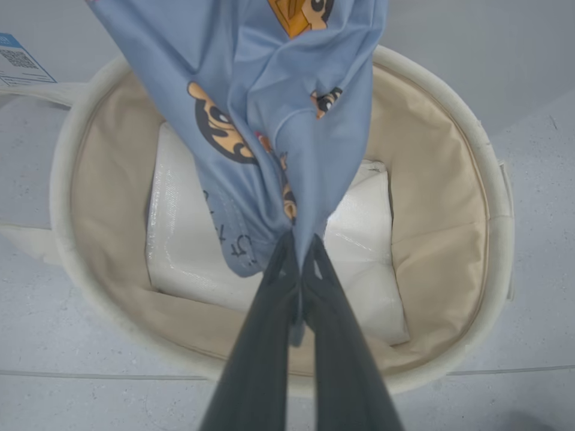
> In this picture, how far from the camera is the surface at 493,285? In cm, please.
18.1 centimeters
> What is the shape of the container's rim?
Rounded, roughly oval
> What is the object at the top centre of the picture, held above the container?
Blue fabric with cartoon faces
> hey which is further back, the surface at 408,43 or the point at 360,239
The point at 360,239
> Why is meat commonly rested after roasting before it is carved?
Resting allows the meat to retain more of its juices when it is carved.
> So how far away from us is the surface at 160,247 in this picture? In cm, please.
29.1 centimeters
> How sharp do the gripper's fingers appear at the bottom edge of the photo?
The gripper's fingers appear blurred and out of focus towards the bottom edge.
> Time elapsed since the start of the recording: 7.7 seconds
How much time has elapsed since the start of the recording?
The time elapsed since the start of the recording is 7.7 seconds.
